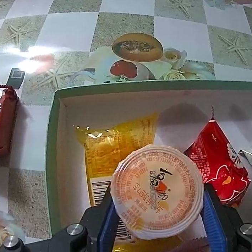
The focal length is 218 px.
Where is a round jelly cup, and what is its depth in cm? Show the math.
Position in the image: (158, 195)
Edges: (145, 146), (170, 237)
Span in pixels = √((170 − 145)² + (237 − 146)²) = 94 px
Real span ≈ 4.8 cm
Depth = focal length × real span / span in pixels = 218 × 4.8 / 94 = 11.1 cm
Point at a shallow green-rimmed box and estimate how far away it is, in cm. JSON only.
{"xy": [51, 137], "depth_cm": 15.4}
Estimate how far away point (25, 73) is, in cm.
19.1
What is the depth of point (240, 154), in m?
0.202
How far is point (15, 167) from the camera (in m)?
0.167
